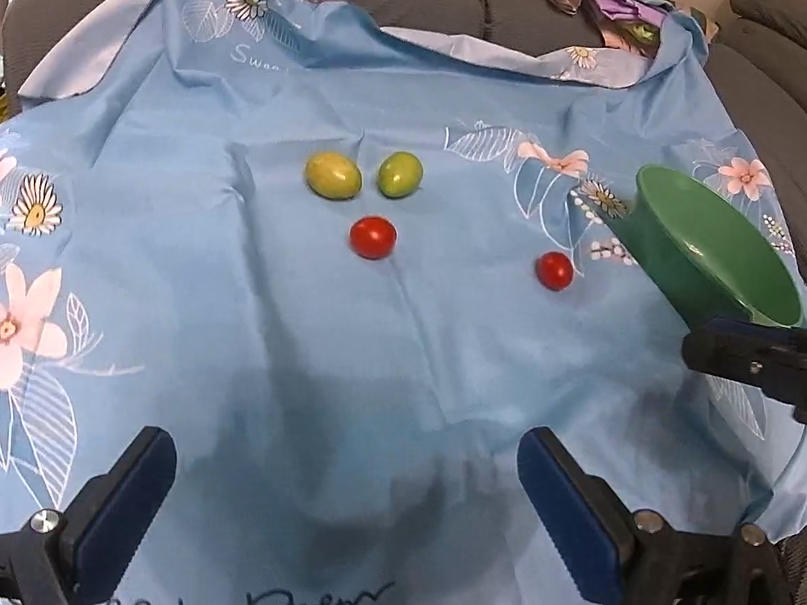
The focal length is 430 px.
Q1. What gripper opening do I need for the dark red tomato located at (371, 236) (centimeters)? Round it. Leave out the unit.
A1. 3

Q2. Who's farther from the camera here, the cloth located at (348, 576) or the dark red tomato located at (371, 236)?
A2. dark red tomato

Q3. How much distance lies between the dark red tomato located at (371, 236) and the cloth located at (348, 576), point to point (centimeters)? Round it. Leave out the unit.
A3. 20

